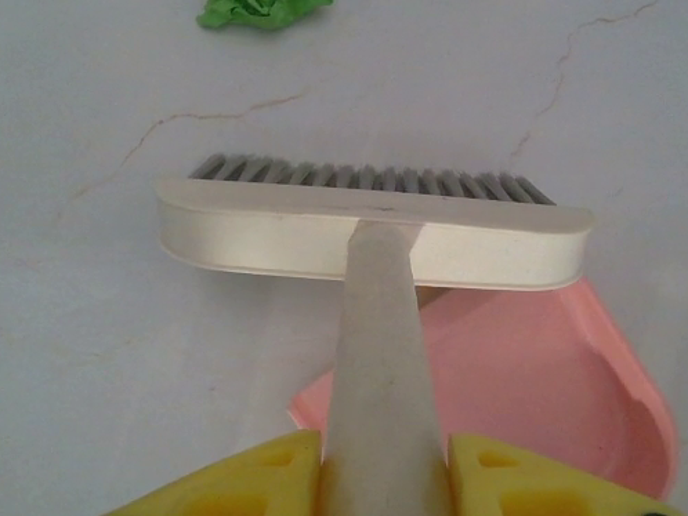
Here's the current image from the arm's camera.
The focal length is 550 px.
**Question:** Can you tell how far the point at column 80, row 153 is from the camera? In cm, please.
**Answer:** 25.9

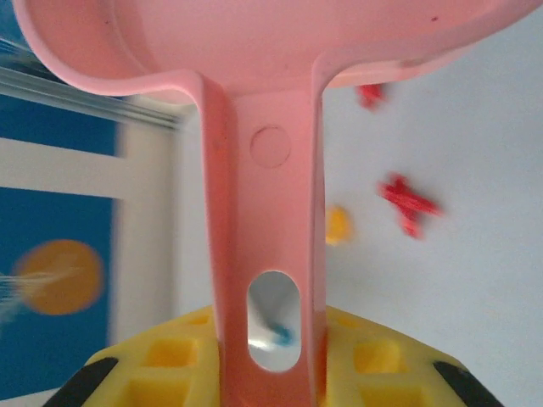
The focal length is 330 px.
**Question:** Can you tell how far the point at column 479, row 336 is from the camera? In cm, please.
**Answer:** 30.4

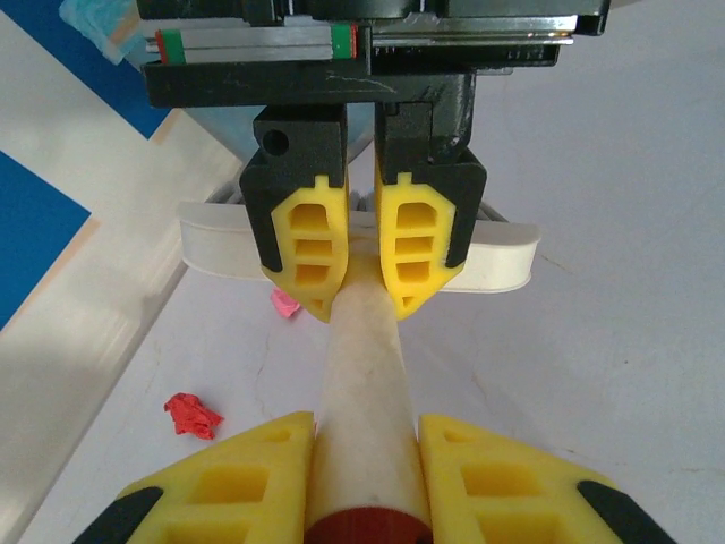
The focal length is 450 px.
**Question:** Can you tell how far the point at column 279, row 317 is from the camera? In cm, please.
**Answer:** 45.4

